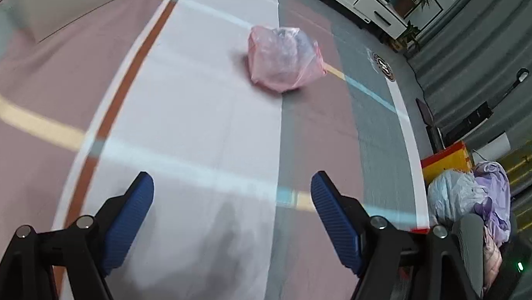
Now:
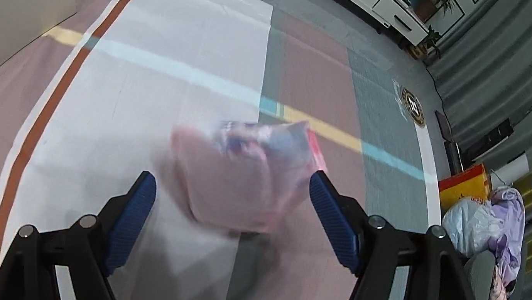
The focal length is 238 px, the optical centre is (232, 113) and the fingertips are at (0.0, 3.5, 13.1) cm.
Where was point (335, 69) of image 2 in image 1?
[323, 33]
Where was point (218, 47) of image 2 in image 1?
[251, 11]
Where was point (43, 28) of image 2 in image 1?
out of view
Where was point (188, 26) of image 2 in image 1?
out of view
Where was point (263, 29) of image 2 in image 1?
[274, 5]
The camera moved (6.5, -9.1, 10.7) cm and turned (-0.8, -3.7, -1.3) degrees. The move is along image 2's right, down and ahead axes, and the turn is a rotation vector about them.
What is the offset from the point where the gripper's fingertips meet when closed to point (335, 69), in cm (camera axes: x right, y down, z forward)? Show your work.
Same point in image 1: (323, 33)
Lens distortion: too large to triangulate
Estimated depth ≈ 26.8 cm
Right of the camera ≈ 12.5 cm
Down from the camera ≈ -5.3 cm
Offset = (right, down, depth) - fingertips = (12.5, -5.3, 26.8) - (0.0, 3.5, 13.1) = (12.5, -8.8, 13.7) cm
Between the fingers? no
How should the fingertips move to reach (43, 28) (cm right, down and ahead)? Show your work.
Same point in image 1: out of view, so can't triangulate
Estimated depth ≈ 14.9 cm
Right of the camera ≈ -16.5 cm
Down from the camera ≈ -7.4 cm
Offset = (right, down, depth) - fingertips = (-16.5, -7.4, 14.9) - (0.0, 3.5, 13.1) = (-16.5, -10.9, 1.8) cm
Between the fingers? no
